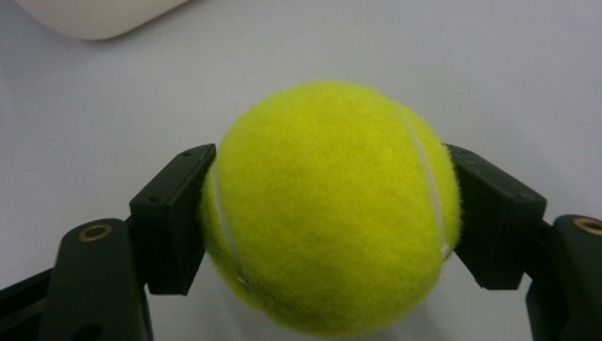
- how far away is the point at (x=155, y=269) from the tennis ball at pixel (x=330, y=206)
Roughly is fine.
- 45 mm
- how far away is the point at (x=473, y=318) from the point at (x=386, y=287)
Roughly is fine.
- 78 mm
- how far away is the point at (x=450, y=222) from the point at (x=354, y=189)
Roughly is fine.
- 26 mm
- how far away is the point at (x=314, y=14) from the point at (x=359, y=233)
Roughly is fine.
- 146 mm
